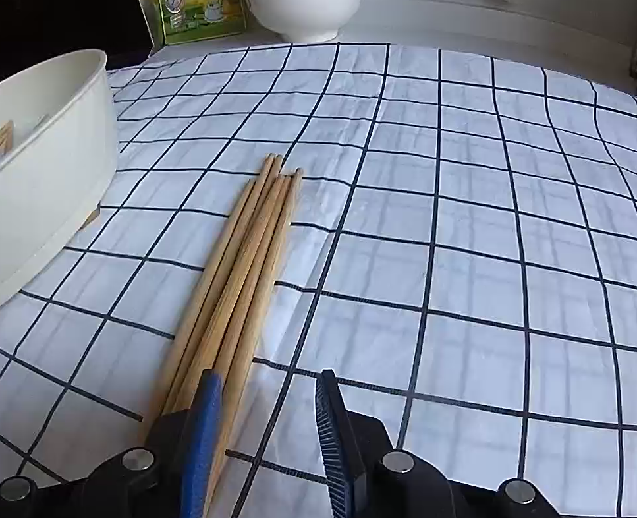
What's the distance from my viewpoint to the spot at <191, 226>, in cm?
~21.2 cm.
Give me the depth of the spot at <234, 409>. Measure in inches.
~5.5 in.
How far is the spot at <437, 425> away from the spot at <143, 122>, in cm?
~32.1 cm.
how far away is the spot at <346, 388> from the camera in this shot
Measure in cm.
~14.6 cm.
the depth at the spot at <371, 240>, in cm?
~19.7 cm.
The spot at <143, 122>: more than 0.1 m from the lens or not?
Yes.
